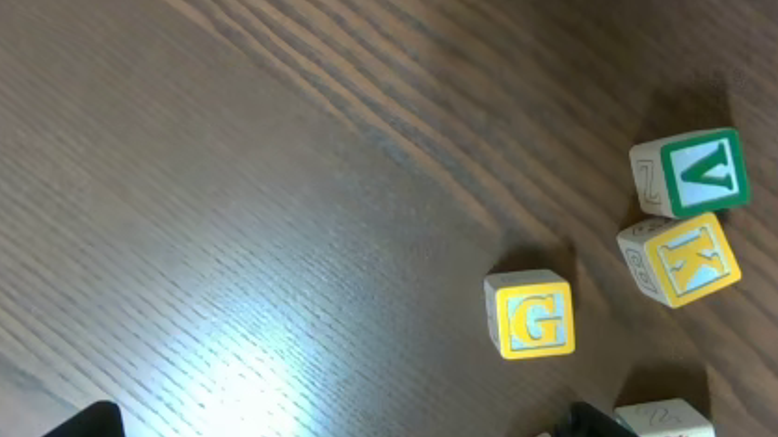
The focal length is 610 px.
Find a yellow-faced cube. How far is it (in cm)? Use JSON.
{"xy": [529, 300], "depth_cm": 24.5}
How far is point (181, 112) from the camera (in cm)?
27.9
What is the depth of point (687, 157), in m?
0.235
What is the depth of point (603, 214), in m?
0.269
